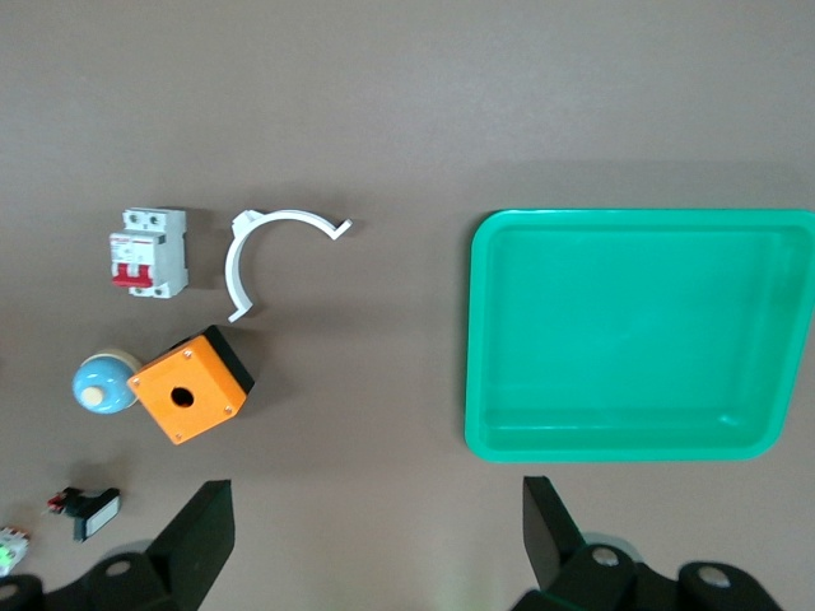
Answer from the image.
Check the distance from my fingertips to the green tray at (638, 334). -> ~16 in
Would you say the circuit breaker at (148, 267) is left or right of the gripper? -> left
how far ahead along the gripper direction is the circuit breaker at (148, 267) -> ~10 in
